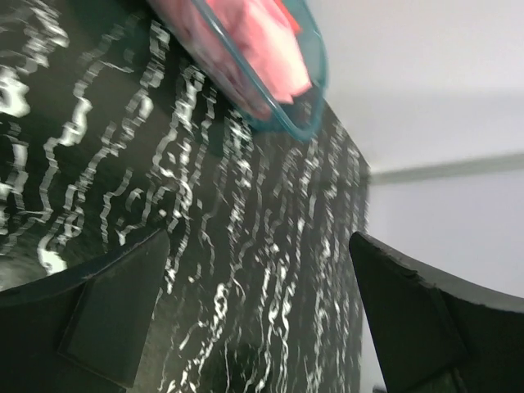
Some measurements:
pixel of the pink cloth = [266, 57]
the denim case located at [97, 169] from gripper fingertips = No denim case visible.
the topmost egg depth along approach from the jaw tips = Not visible.
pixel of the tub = [304, 115]
